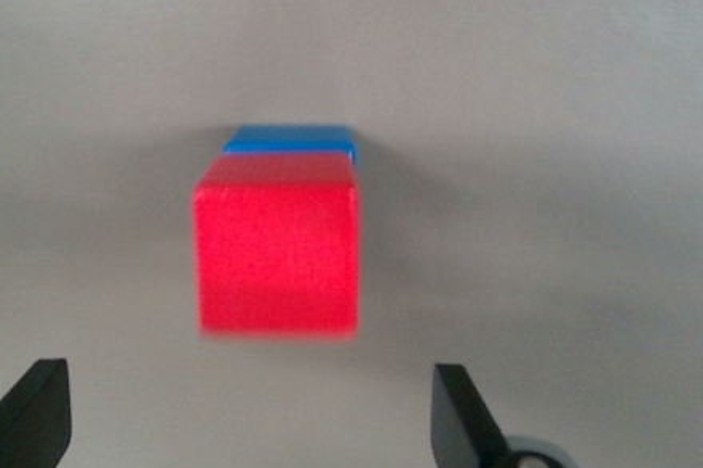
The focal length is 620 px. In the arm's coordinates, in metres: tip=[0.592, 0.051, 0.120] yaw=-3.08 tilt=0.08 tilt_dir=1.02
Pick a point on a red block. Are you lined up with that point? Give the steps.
Red block: at (275, 253)
Going straight down, the gripper lands at: (266, 332)
Error right in the picture ≈ 0.004 m
Error up in the picture ≈ 0.026 m
Picture right, in the arm's axes = (cos(yaw), sin(yaw)) = (cos(-3.08), sin(-3.08)) = (-0.998, -0.062)
Picture up, in the arm's axes = (-sin(yaw), cos(yaw)) = (0.062, -0.998)
Move = error right × picture right + error up × picture up = 0.004 × (-0.998, -0.062) + 0.026 × (0.062, -0.998) = (-0.002, -0.026) m
New position = tip + move = (0.592, 0.051) + (-0.002, -0.026) = (0.590, 0.025) m
Distance to move = √((-0.002)² + (-0.026)²) = 0.026 m
Lined up (within 0.02 m)? 0.026 ≥ 0.02, so no
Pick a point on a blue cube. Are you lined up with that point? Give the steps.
Blue cube: at (289, 141)
Going straight down, the gripper lands at: (266, 332)
Error right in the picture ≈ 0.004 m
Error up in the picture ≈ 0.048 m
Picture right, in the arm's axes = (cos(yaw), sin(yaw)) = (cos(-3.08), sin(-3.08)) = (-0.998, -0.062)
Picture up, in the arm's axes = (-sin(yaw), cos(yaw)) = (0.062, -0.998)
Move = error right × picture right + error up × picture up = 0.004 × (-0.998, -0.062) + 0.048 × (0.062, -0.998) = (-0.001, -0.048) m
New position = tip + move = (0.592, 0.051) + (-0.001, -0.048) = (0.591, 0.003) m
Distance to move = √((-0.001)² + (-0.048)²) = 0.048 m
Lined up (within 0.02 m)? 0.048 ≥ 0.02, so no
